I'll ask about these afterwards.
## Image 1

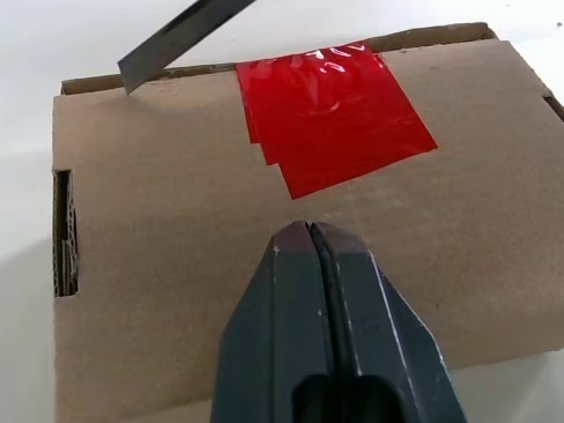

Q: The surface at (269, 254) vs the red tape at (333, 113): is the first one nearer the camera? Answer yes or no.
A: Yes
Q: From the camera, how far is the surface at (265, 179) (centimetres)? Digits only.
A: 11.5
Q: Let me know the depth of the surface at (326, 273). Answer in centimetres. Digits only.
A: 7.1
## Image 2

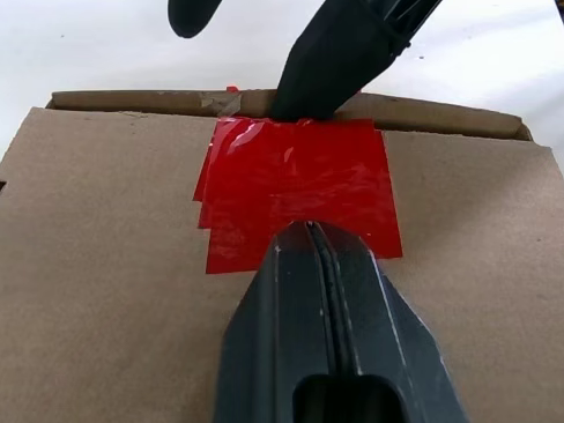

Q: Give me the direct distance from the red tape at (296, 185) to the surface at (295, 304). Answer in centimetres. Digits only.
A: 5.1
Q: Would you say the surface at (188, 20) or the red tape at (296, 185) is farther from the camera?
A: surface at (188, 20)
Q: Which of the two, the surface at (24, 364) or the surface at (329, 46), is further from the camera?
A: surface at (329, 46)
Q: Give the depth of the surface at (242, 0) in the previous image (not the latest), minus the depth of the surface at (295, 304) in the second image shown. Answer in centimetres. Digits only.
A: 5.2
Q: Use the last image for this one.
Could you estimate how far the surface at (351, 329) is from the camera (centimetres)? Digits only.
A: 6.2
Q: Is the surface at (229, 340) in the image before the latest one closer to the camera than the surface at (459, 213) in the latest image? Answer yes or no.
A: Yes
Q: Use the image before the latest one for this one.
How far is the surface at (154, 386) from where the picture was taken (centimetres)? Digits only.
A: 8.5
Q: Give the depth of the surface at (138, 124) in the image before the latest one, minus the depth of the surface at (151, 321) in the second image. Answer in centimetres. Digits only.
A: 3.6
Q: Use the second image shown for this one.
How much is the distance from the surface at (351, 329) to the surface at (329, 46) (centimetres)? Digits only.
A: 8.2
